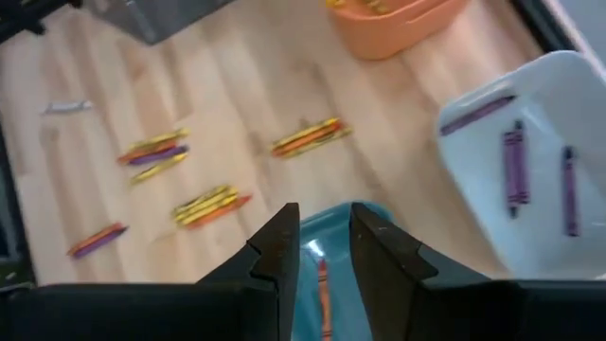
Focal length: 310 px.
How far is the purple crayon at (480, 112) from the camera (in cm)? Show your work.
Real span ≈ 8.7 cm
Edge pixels: (440, 132), (514, 96)
Apparent span = √((514 - 440)² + (132 - 96)²) = 82 px
Distance from the camera = focal length × real span / apparent span = 310 × 8.7 / 82 = 32.9 cm
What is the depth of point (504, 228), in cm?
32.2
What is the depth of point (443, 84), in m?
0.359
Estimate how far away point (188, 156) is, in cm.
41.6
